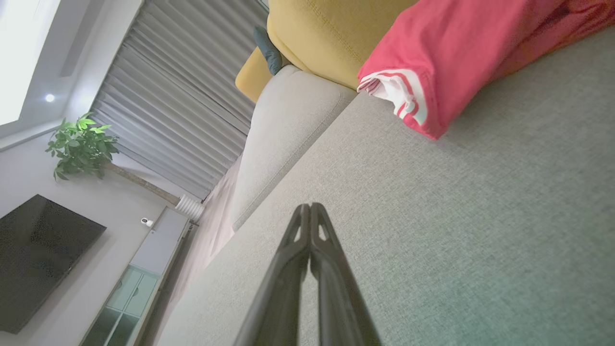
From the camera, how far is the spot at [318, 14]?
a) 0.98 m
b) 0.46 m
b
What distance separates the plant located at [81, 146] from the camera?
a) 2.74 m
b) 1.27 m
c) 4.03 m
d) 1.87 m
a
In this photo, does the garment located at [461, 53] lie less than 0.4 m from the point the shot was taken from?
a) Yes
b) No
a
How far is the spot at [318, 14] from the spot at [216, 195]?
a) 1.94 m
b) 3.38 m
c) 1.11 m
b
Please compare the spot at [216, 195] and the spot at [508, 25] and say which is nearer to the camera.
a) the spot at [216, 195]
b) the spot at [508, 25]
b
